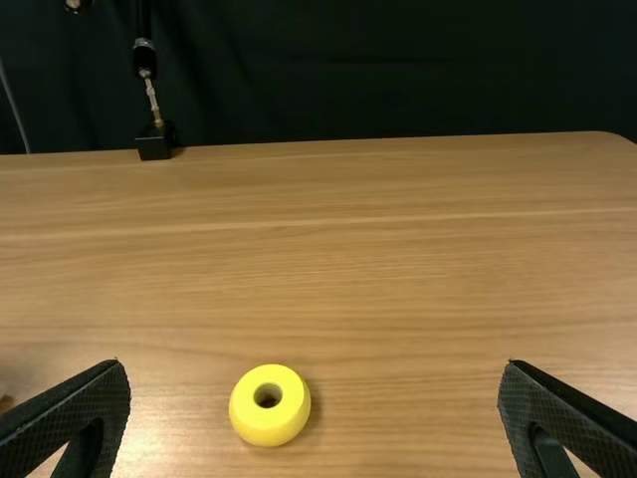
Let me check the distance from point (376, 286) to the dark curtain at (397, 70).
Answer:
approx. 45.9 centimeters
How far from the camera would you say the dark curtain at (397, 70) is?
Answer:
approx. 64.6 centimeters
Please determine how far apart point (540, 437) and point (222, 413) are.
Answer:
approx. 20.6 centimeters
Which has the larger depth value, point (376, 286) or point (150, 118)?
Answer:
point (150, 118)
